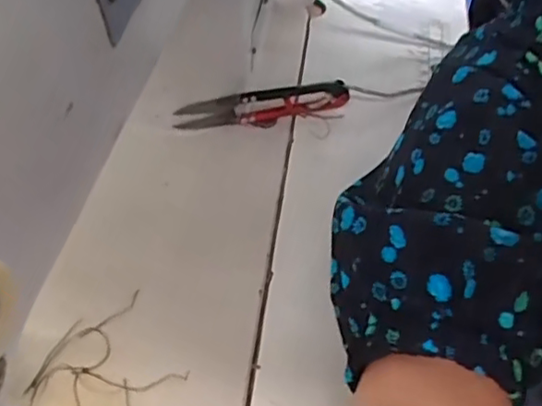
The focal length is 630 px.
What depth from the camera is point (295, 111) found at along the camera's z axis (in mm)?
385

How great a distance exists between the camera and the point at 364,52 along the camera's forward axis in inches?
17.85

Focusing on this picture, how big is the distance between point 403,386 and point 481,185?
98mm

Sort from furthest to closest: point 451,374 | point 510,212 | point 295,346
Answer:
1. point 295,346
2. point 510,212
3. point 451,374

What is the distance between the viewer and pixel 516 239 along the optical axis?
0.242m

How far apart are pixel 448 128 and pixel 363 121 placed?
4.21 inches

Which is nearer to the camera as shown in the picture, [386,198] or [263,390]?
[263,390]

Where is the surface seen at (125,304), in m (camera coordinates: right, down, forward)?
(-0.072, 0.050, 0.308)

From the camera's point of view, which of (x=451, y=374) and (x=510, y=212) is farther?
(x=510, y=212)

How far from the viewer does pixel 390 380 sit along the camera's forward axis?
0.230 metres

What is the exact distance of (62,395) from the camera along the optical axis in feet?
0.907

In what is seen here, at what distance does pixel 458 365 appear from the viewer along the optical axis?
22.8cm

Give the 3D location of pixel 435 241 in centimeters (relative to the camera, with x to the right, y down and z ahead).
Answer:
(6.4, 1.5, 24.7)

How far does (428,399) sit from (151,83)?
0.222 metres

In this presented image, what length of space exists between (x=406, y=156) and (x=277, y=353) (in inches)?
4.46

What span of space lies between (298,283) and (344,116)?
123 millimetres

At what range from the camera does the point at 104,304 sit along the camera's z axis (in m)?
0.306

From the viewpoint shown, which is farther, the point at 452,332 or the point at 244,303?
the point at 244,303

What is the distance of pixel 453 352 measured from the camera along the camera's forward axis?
22.9cm

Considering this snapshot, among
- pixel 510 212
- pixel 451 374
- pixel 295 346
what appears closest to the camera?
pixel 451 374

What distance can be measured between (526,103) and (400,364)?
13.6cm

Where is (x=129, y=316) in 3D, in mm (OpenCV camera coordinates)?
(-69, 56, 304)

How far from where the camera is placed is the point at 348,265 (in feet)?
0.881
